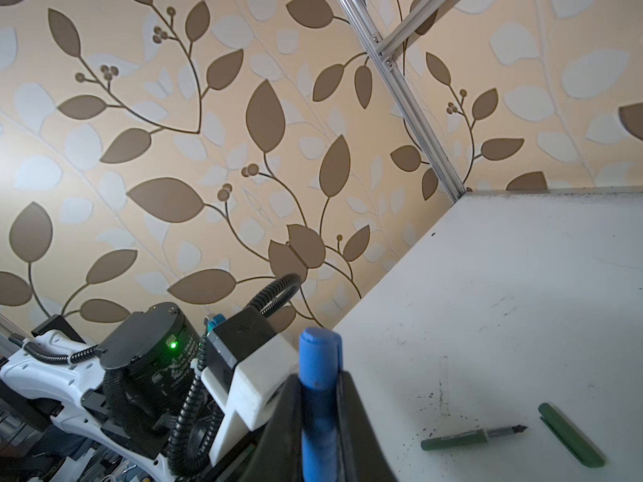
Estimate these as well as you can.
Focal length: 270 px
The camera sees point x=272, y=399 at a depth of 0.131 meters.
The camera is separated from point x=328, y=322 by 0.768 meters.
Measured from the camera, point x=325, y=158 is 0.702 meters away.
The estimated depth of point x=488, y=210 from the camera is 0.635 meters.
Point x=3, y=68 lies at roughly 0.498 meters from the camera.
The distance from the camera to point x=326, y=101 comes out to 0.684 meters.
The camera is separated from point x=341, y=257 by 0.753 meters.
